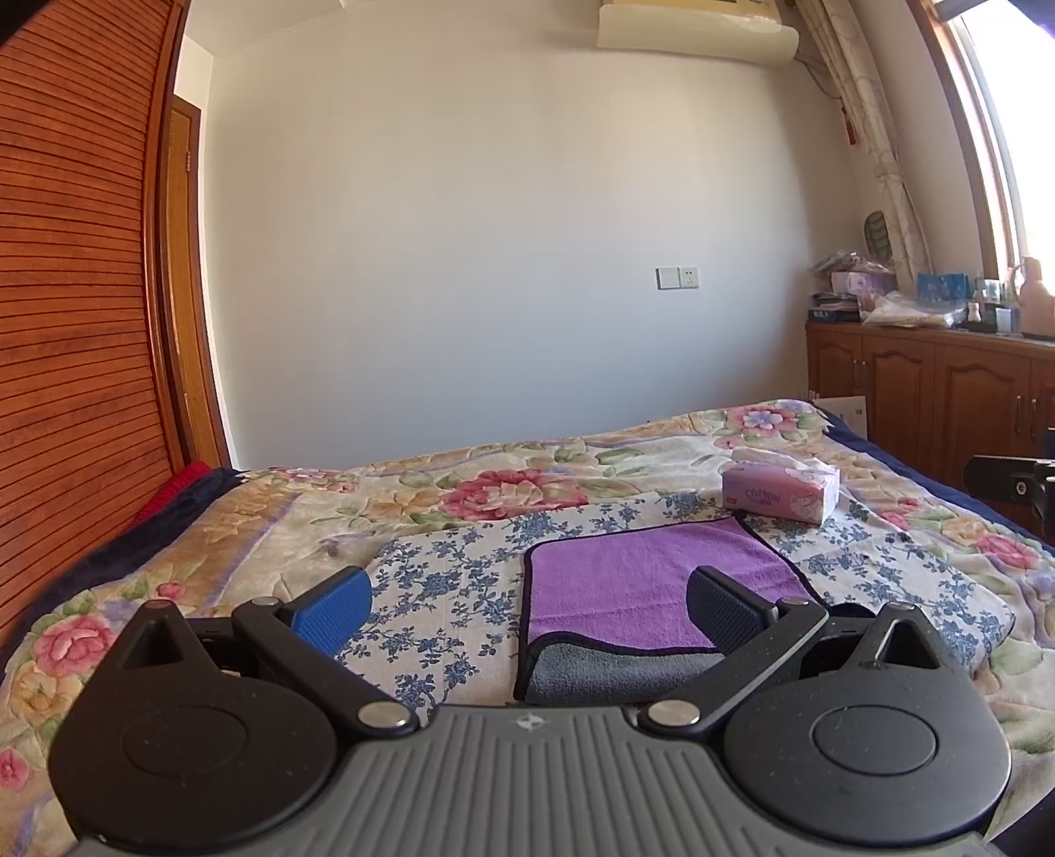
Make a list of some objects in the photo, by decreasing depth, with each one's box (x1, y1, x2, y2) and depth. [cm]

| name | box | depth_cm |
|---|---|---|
| white wall socket | [678, 267, 699, 289] | 176.2 |
| white wall socket | [656, 267, 682, 289] | 176.1 |
| wooden door | [807, 325, 862, 398] | 164.3 |
| wooden door | [163, 96, 229, 467] | 160.0 |
| clear plastic bag | [810, 250, 895, 291] | 154.5 |
| clear plastic bag | [863, 292, 967, 329] | 128.0 |
| wooden door | [863, 335, 934, 473] | 127.1 |
| red cloth | [129, 461, 213, 527] | 87.9 |
| floral bedspread | [0, 400, 1055, 857] | 74.4 |
| pink tissue box | [721, 461, 839, 525] | 55.8 |
| purple towel | [522, 517, 812, 651] | 48.5 |
| blue floral cloth | [338, 492, 1013, 717] | 46.5 |

